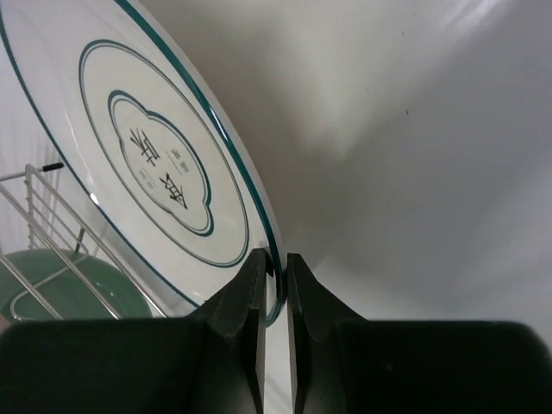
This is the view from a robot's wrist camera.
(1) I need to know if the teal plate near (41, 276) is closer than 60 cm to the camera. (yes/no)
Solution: Yes.
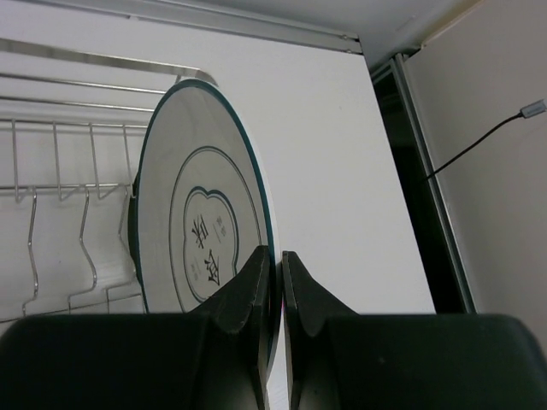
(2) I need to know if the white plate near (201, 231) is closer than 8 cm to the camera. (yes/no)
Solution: No.
